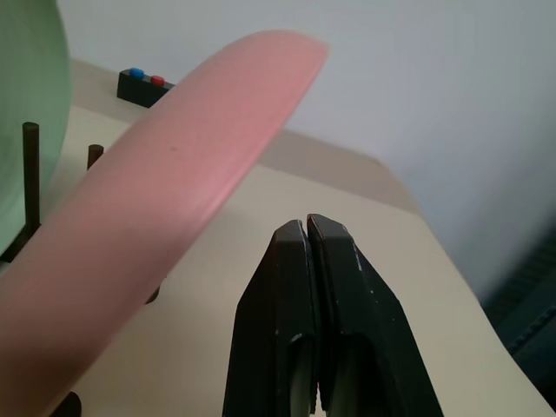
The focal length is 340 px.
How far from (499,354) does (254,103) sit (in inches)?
13.63

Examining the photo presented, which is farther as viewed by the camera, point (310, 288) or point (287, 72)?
point (287, 72)

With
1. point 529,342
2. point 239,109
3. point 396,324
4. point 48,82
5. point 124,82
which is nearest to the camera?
point 396,324

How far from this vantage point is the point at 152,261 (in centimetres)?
7.8

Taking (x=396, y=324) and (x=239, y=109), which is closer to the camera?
(x=396, y=324)

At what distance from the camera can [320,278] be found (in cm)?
7.0

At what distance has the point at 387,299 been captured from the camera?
67 millimetres

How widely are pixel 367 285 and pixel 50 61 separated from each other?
0.25 meters

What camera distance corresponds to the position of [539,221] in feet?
2.80

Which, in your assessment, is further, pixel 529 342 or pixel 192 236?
pixel 529 342

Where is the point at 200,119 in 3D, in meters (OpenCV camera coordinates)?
(-0.019, -0.022, 0.088)

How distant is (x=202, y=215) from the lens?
8.1 centimetres

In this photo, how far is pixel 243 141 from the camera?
0.09m

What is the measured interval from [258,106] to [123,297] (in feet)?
0.19

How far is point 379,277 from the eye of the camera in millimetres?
71

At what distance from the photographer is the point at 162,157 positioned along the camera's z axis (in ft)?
0.27

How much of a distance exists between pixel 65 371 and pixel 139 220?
0.04m

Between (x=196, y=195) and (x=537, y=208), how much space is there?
1014mm

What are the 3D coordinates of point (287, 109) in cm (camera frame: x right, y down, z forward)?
(0.4, -2.6, 9.4)

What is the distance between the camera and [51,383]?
0.07 m

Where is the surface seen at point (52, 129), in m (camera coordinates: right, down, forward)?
(-0.155, -0.054, 0.237)

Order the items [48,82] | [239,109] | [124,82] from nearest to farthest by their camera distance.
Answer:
[239,109]
[48,82]
[124,82]
